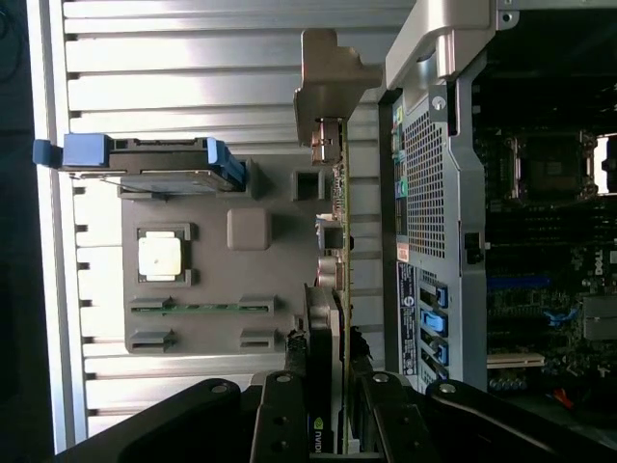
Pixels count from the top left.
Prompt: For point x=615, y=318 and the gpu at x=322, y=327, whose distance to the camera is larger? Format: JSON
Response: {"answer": "point x=615, y=318"}

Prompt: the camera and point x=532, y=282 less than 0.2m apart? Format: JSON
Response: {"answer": false}

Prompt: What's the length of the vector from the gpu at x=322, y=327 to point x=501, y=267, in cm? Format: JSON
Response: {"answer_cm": 32.3}

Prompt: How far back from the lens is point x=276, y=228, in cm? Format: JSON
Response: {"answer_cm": 40.0}

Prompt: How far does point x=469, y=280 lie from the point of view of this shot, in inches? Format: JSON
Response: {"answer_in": 9.4}

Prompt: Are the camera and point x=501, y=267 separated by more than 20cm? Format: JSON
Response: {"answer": true}

